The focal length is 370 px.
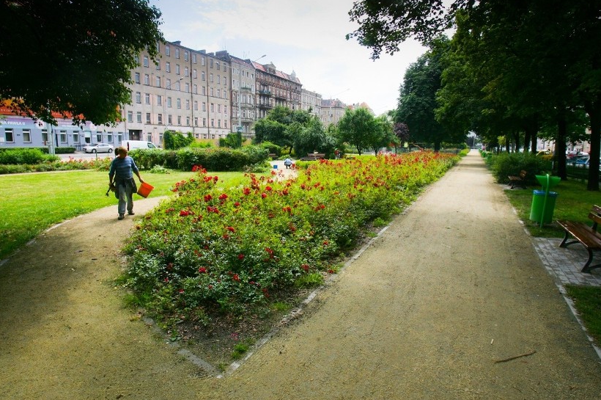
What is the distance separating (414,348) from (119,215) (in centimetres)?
781

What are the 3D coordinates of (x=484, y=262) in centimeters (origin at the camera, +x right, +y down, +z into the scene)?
(318, 107, 639)

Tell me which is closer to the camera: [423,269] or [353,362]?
[353,362]

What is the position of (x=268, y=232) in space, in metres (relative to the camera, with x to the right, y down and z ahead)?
(-0.53, 0.53, 6.13)

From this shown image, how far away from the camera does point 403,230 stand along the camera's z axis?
28.2 ft

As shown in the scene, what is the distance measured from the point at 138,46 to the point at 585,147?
75447 millimetres

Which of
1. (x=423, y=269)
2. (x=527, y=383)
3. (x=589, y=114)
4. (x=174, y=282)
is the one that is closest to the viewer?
(x=527, y=383)

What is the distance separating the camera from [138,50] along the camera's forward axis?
324 inches

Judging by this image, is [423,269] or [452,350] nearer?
[452,350]

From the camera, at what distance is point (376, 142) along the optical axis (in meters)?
40.9

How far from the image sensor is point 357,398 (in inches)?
119

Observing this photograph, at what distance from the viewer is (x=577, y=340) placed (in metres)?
3.90

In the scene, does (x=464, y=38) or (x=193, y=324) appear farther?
(x=464, y=38)

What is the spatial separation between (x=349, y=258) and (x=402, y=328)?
2.46m

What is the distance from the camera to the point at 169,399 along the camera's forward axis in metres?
3.03

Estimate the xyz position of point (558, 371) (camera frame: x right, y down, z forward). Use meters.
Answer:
(2.35, 1.56, 3.39)

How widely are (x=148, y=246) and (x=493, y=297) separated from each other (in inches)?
202

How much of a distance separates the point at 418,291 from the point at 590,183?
1528 cm

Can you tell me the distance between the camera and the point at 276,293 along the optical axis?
4964 millimetres

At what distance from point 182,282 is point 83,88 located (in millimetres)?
5140

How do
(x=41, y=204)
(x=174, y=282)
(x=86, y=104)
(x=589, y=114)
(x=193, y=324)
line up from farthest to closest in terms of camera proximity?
1. (x=589, y=114)
2. (x=41, y=204)
3. (x=86, y=104)
4. (x=174, y=282)
5. (x=193, y=324)

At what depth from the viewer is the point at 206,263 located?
5.22 metres

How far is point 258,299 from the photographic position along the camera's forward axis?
4.46 m
